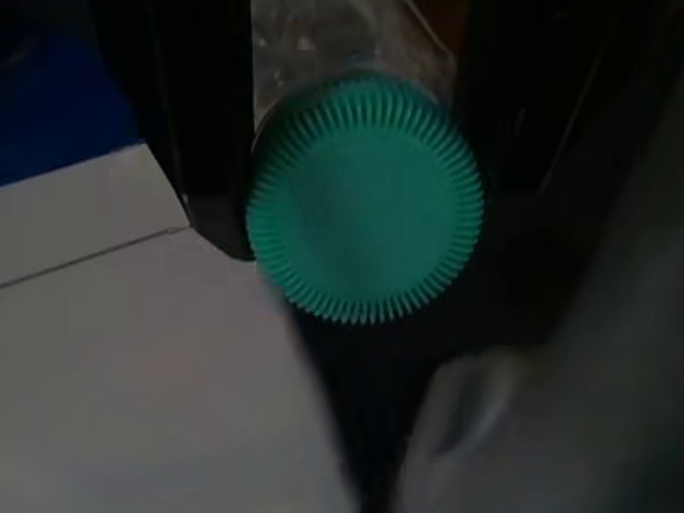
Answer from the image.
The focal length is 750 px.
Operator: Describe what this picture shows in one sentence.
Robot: A dim close-up shows a round green cap with a ribbed edge between dark gripper parts, with a pale flat surface at the lower left and a blurry grey shape at the right.
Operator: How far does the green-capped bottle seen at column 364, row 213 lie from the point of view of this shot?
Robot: The green-capped bottle seen at column 364, row 213 sits about 0.095 metres away.
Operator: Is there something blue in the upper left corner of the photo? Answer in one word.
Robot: Yes
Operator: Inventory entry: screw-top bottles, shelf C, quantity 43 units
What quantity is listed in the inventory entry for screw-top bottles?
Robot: 43 units
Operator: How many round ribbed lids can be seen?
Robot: Just one
